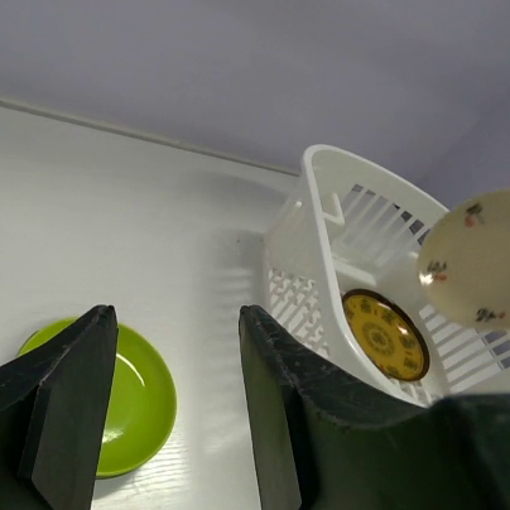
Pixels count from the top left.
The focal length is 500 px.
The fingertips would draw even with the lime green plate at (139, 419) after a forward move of 8.4 centimeters.
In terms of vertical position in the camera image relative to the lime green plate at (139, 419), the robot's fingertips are further up.
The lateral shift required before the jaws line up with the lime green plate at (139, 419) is 4.4 centimeters left.
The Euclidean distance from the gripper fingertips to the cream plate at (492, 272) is 43.6 centimeters.
